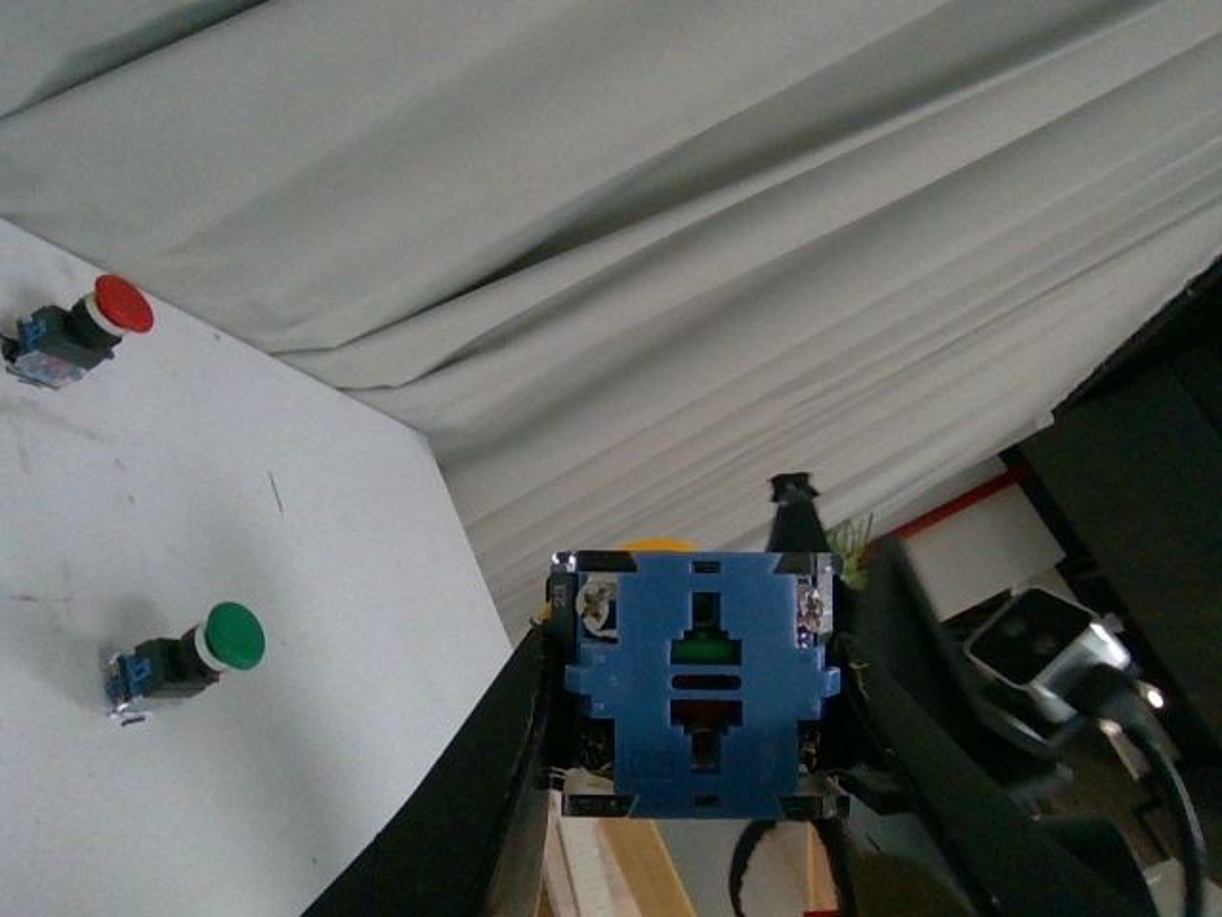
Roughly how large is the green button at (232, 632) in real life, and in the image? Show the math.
True size ≈ 3.7 cm
Opposite edges: (211, 611), (260, 660)
Size in pixels = √((260 - 211)² + (660 - 611)²) = 69 px
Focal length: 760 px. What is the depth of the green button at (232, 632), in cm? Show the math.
Distance = focal length × true size / size in pixels = 760 × 3.7 / 69 = 40.8 cm
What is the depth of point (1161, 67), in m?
0.858
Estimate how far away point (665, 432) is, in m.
1.127
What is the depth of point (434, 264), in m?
0.671
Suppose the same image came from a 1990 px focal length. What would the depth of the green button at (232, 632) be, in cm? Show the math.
Distance = focal length × true size / size in pixels = 1990 × 3.7 / 69 = 106.7 cm
